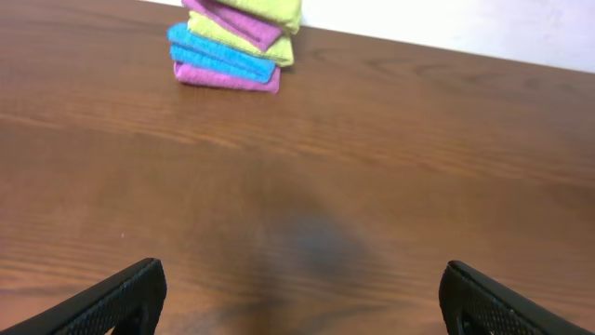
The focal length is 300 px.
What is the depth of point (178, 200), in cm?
33.1
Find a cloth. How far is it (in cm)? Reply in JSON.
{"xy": [197, 51], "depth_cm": 41.5}
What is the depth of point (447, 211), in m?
0.38
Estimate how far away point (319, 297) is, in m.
0.29
